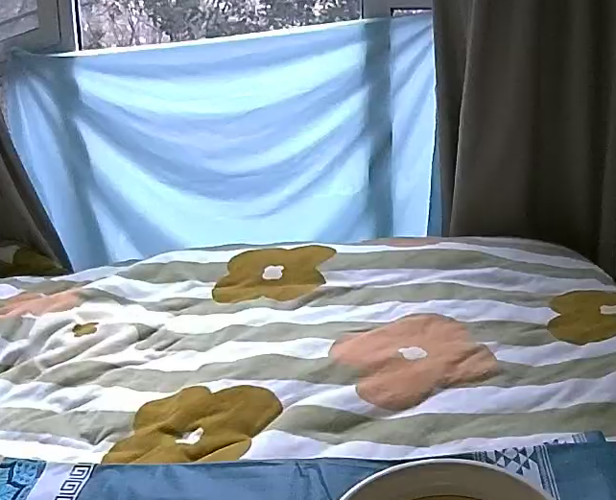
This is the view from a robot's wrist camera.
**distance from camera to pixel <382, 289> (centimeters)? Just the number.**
124

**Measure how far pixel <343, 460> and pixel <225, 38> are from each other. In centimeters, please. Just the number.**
141

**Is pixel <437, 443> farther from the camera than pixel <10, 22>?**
No.

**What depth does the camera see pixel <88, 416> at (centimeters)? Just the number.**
98

